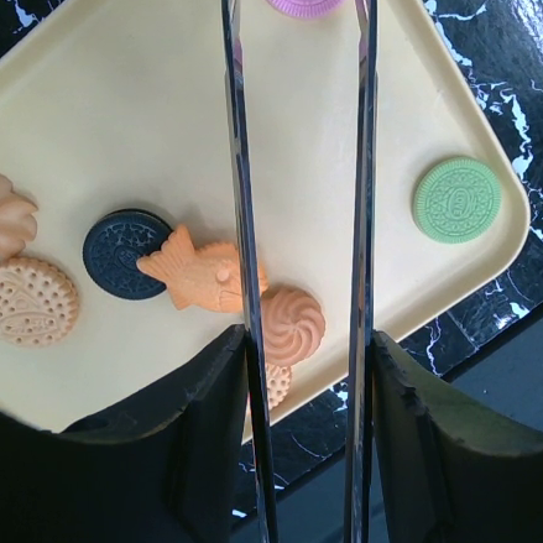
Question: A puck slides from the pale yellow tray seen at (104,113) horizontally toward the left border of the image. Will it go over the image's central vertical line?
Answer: No

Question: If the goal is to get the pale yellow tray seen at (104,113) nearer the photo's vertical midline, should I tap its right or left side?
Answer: Left

